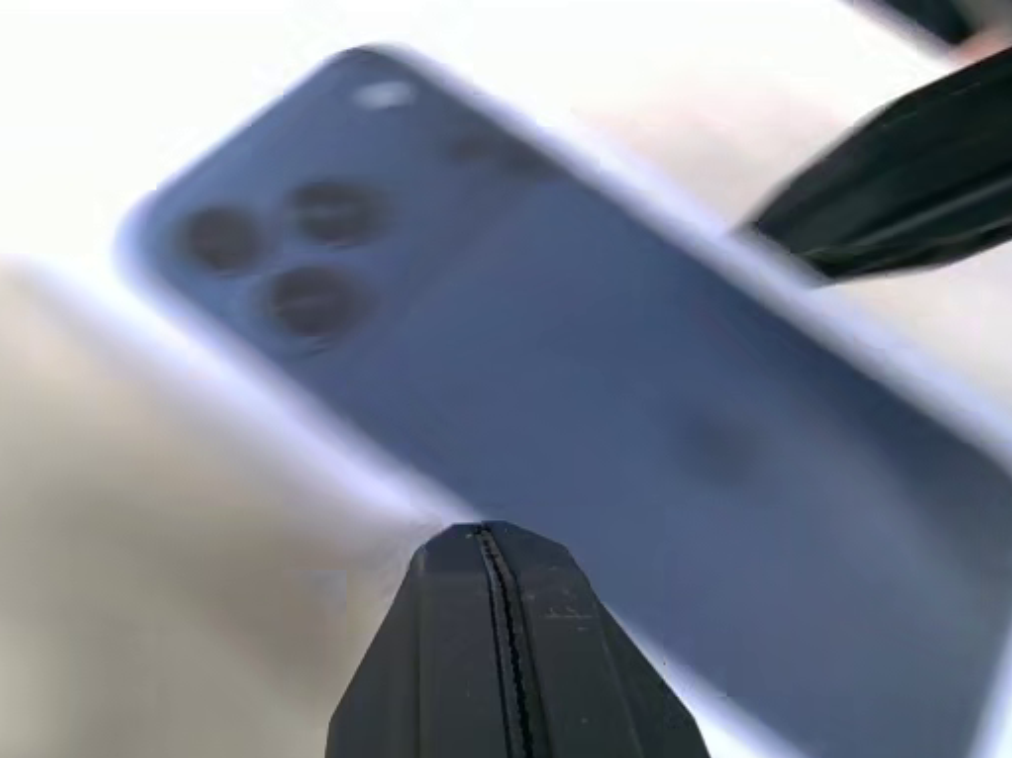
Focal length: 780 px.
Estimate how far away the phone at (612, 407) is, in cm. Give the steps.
Physical size ≈ 14.1 cm
Endpoints: (246, 129), (1011, 710)
Size in the image = √((1011 - 246)² + (710 - 129)²) = 961 px
Depth = focal length · physical size / size in the image = 780 · 14.1 / 961 = 11.4 cm
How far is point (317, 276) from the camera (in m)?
0.115
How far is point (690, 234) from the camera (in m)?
0.137
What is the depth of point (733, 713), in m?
0.096
